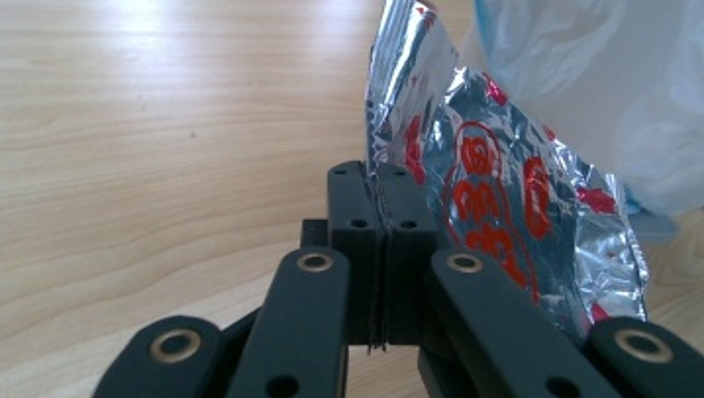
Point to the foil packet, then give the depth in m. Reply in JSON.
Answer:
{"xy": [499, 204], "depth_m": 0.140}

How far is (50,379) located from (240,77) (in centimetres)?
23.7

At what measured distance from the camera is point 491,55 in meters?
0.287

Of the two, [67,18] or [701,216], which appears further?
[701,216]

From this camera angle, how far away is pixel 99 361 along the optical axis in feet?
0.536

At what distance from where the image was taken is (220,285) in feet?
0.662

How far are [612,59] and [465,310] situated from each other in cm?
20.9

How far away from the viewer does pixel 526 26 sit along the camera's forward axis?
10.38 inches

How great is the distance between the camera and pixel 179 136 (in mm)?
261

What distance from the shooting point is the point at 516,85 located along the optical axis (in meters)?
0.271

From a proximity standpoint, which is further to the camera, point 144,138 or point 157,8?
point 157,8

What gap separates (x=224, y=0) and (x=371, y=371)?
36.5 cm

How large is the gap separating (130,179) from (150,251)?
0.050 metres

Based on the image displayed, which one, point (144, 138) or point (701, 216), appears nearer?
point (144, 138)

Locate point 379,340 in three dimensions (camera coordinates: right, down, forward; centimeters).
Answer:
(0.6, 3.0, 9.2)

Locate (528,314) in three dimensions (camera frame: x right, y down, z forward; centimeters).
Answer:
(2.7, 1.7, 6.5)

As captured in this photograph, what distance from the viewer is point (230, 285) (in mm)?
203

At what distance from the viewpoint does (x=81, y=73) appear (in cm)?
27.4
